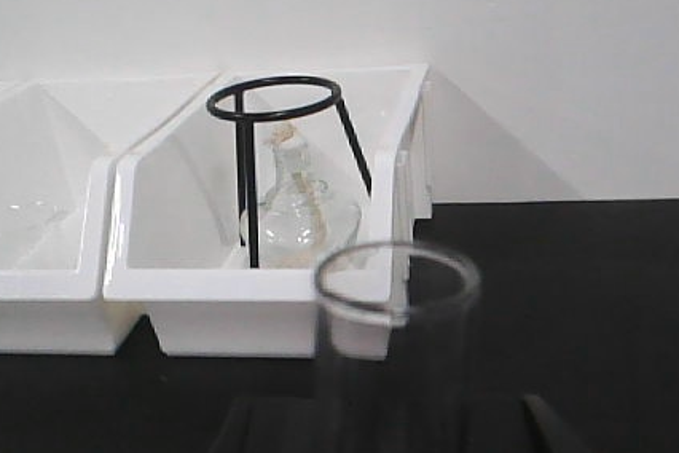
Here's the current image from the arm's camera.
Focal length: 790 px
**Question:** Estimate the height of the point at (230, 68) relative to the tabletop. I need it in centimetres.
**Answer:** 11.2cm

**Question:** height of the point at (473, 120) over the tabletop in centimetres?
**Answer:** 6.6cm

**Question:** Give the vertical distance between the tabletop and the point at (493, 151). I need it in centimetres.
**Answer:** 4.0cm

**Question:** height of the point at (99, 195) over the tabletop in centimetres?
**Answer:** 9.7cm

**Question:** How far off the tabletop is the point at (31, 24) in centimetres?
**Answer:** 15.1cm

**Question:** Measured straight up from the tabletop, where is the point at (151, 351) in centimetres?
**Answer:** 0.0cm

